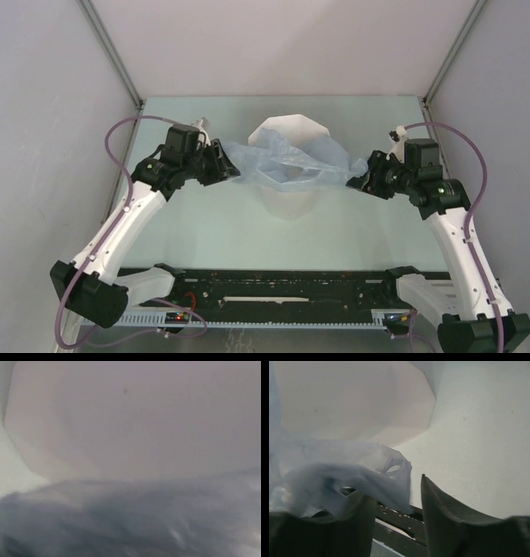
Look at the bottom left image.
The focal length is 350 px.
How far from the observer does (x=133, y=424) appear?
18.5 cm

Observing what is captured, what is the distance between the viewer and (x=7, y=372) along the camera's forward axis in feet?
1.107

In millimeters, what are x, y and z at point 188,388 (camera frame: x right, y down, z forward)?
(23, -29, 155)

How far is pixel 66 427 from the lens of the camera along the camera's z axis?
0.782ft

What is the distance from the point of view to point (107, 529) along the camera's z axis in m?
0.120

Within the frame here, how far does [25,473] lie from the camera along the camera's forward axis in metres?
0.365

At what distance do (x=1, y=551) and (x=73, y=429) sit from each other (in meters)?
0.136

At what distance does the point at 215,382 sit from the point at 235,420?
0.017 meters

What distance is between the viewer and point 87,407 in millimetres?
217

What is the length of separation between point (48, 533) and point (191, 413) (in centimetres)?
8.0

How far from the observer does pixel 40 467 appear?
1.195ft

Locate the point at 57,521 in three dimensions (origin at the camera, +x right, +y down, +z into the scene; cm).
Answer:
(-2.6, 2.2, 11.7)

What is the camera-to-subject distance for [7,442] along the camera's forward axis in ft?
1.135

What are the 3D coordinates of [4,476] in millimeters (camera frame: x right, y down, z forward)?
(-133, 19, 348)

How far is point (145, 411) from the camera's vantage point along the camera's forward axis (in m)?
0.177

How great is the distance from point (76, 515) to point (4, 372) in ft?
0.867
